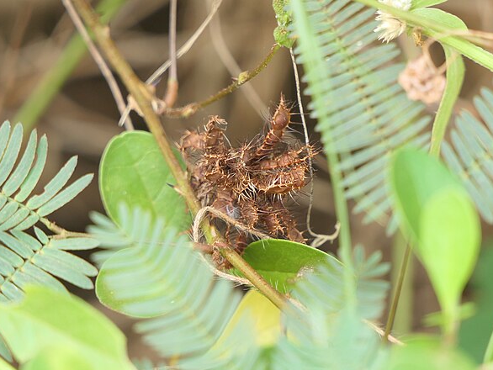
### Give me the range from the camera to the bright green young leaf at (437, 223). (Unit: cm)
19.8 cm

### how long the bright green young leaf at (437, 223) is in cm?
3.4 cm

### Width across the bright green young leaf at (437, 223), please. (Unit: cm)
1.4 cm

